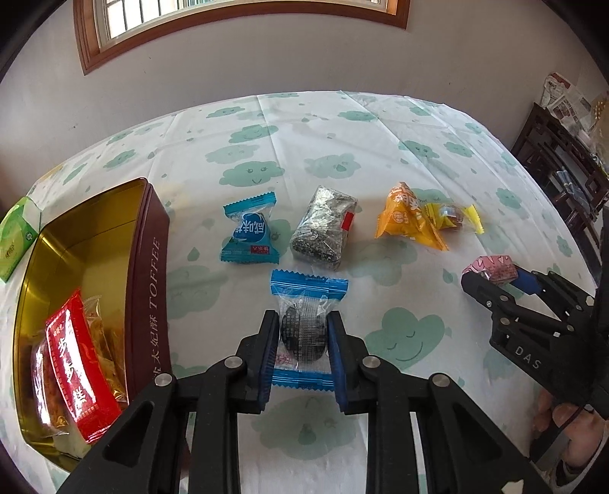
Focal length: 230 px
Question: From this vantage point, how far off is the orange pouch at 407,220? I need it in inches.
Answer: Approx. 6.4 in.

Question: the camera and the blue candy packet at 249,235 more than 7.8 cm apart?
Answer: Yes.

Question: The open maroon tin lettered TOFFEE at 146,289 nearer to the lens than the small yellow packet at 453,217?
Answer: Yes.

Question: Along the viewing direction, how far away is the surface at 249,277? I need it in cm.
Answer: Approx. 17.1 cm.

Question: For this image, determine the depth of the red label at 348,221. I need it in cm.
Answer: Approx. 16.7 cm.

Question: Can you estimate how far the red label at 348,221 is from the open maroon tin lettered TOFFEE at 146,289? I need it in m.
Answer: Approx. 0.148 m.

